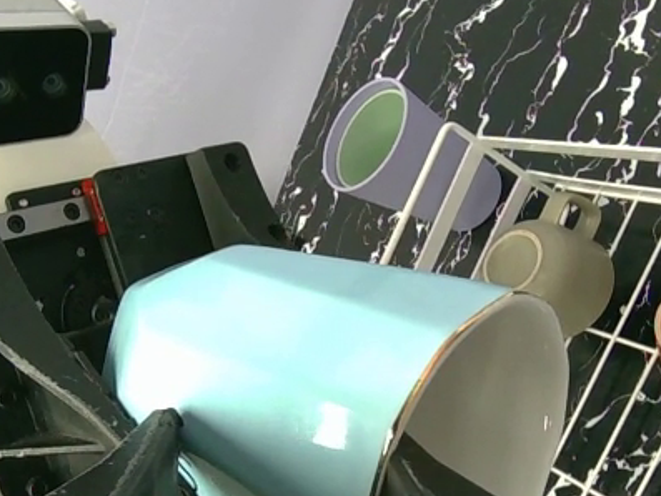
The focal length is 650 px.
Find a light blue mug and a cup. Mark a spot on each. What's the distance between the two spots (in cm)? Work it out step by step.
Light blue mug: pixel (298, 363), depth ≈ 12.8 cm
Cup: pixel (550, 260), depth ≈ 35.8 cm
Offset in the image plane ≈ 15.4 cm
Depth offset = 35.8 - 12.8 = 23.0 cm
Distance = √(offset in the image plane² + depth offset²) = √(15.4² + 23.0²) = 27.7 cm
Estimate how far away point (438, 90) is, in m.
0.613
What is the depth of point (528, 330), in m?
0.139
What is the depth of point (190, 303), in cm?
15.9
